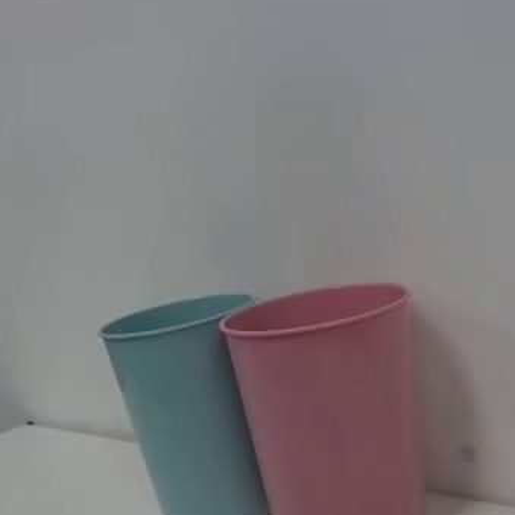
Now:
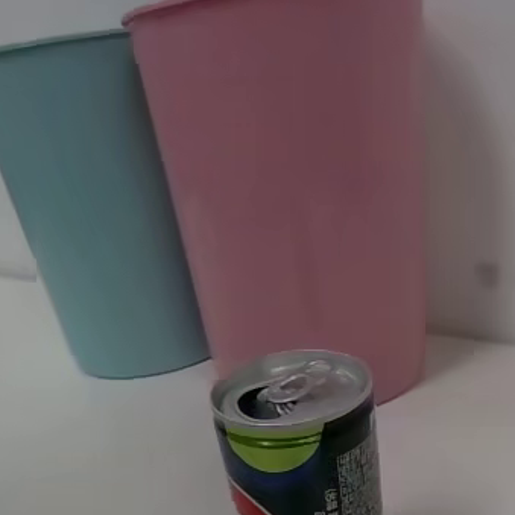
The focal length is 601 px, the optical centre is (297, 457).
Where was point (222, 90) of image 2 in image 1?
[286, 377]
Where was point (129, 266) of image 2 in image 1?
[212, 459]
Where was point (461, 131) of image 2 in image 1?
[440, 364]
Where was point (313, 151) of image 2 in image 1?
[343, 407]
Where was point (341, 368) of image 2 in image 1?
out of view
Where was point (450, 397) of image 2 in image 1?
out of view
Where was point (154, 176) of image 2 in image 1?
[230, 400]
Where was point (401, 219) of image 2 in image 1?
[402, 437]
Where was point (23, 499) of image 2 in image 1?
out of view
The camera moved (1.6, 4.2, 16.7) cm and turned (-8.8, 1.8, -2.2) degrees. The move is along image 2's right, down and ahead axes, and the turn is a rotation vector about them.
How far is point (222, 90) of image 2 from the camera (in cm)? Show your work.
Same point in image 1: (286, 377)
Lens distortion: too large to triangulate
Estimated depth ≈ 28.1 cm
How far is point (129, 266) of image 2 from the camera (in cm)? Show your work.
Same point in image 1: (212, 459)
Lens distortion: small
Corrected for the turn = (212, 459) rotated by (8.8, -1.8, 2.2) degrees = (193, 362)
Parallax in y = 362 - 266 = 96 px
Pixels from centre = 362 - 457 = -95 px
Depth = (focal length · move down - pixels from centre · move ahead) / parallax = (601 · 4.2 - (-95) · 16.7) / 96 = (2524.2 - (-1586.5)) / 96 = 4110.7 / 96 = 42.8 cm
